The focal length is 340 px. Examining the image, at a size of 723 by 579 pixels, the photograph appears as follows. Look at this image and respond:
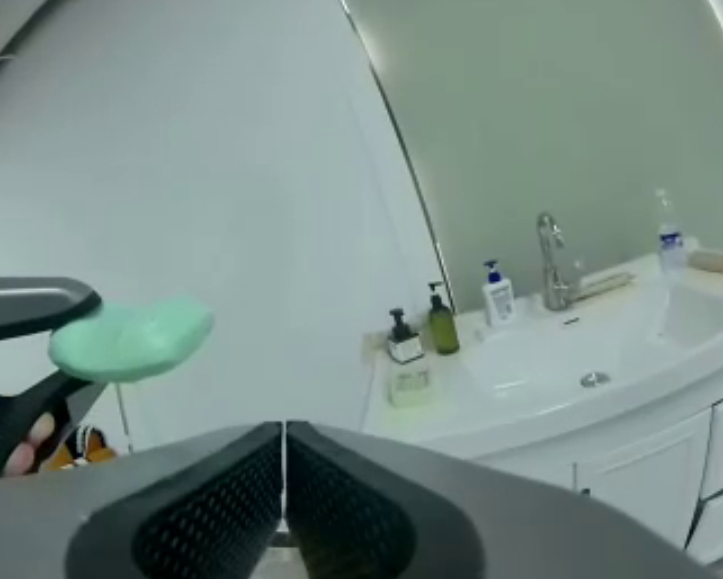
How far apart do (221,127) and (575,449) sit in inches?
47.47

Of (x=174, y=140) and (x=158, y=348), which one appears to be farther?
(x=174, y=140)

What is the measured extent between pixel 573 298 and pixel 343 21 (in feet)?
3.34

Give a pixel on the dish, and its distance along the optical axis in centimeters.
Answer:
(411,386), 70.4 centimeters

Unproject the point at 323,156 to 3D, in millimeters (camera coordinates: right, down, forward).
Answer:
(-103, -388, 949)

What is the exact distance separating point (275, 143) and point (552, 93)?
0.89 m

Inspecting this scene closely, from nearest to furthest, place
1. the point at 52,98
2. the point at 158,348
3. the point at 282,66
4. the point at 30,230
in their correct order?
the point at 158,348, the point at 282,66, the point at 52,98, the point at 30,230

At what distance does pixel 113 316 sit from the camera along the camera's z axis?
128 millimetres

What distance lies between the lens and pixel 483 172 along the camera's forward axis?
3.264 feet

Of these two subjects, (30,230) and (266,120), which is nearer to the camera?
(266,120)

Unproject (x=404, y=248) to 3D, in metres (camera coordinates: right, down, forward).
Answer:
(0.121, -0.113, 0.965)

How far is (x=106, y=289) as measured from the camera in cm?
111.2

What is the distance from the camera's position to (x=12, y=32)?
87.1 cm

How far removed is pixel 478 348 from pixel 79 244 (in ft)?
4.92

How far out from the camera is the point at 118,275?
3.589ft

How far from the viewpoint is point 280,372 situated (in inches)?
41.89

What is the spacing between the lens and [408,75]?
3.221 ft

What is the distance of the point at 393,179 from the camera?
0.94 m
